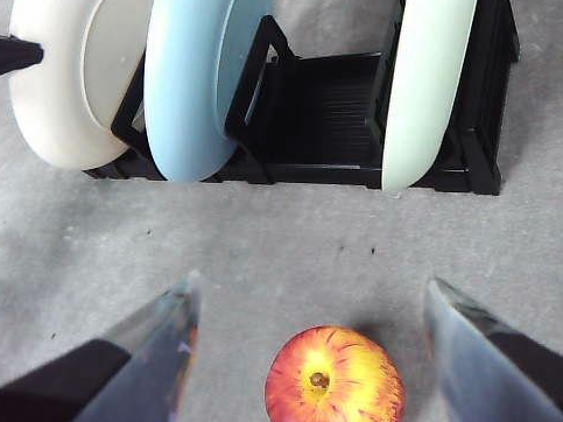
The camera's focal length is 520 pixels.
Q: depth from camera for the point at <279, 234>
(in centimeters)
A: Somewhere near 40.8 cm.
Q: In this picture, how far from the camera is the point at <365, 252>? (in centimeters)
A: Around 36.6 cm.
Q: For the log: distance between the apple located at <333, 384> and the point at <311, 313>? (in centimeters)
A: About 9.6 cm apart.
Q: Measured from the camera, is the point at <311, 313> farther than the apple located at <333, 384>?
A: Yes.
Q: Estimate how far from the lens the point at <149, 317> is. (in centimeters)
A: Estimated at 10.6 cm.
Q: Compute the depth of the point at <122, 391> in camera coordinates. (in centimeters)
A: Maybe 9.1 cm.
